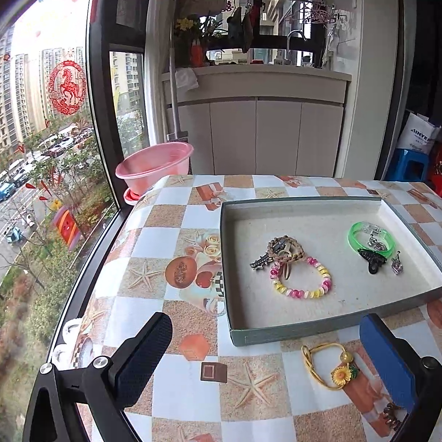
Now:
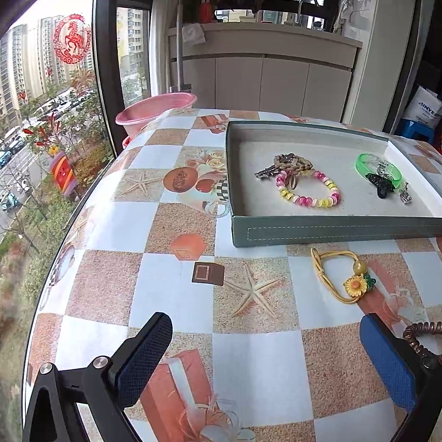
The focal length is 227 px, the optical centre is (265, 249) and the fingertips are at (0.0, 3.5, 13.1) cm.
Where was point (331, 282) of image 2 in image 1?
[319, 375]
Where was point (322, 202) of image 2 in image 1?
[314, 293]
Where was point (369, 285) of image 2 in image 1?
[354, 374]
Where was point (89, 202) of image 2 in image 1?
[99, 290]
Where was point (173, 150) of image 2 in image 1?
[171, 234]
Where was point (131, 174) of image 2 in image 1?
[134, 264]
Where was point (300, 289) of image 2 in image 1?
[292, 382]
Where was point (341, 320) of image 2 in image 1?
[327, 405]
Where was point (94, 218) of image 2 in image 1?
[106, 312]
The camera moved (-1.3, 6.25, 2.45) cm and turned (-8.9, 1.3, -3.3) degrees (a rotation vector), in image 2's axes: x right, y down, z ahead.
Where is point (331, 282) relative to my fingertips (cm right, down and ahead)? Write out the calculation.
Match in image 1: (319, 375)
Lens distortion: too large to triangulate
Estimated depth ≈ 18.1 cm
Right of the camera ≈ 5.5 cm
Down from the camera ≈ 2.7 cm
From the fingertips = (right, down, depth) − fingertips = (5.5, 2.7, 18.1) − (0.0, 3.5, 13.1) = (5.5, -0.8, 5.0) cm
Would the fingertips close on that exact spot? no
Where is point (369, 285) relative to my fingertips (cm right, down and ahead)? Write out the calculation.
Match in image 1: (354, 374)
Lens distortion: too large to triangulate
Estimated depth ≈ 16.9 cm
Right of the camera ≈ 8.5 cm
Down from the camera ≈ 3.0 cm
From the fingertips = (right, down, depth) − fingertips = (8.5, 3.0, 16.9) − (0.0, 3.5, 13.1) = (8.5, -0.5, 3.8) cm
Would the fingertips close on that exact spot? no
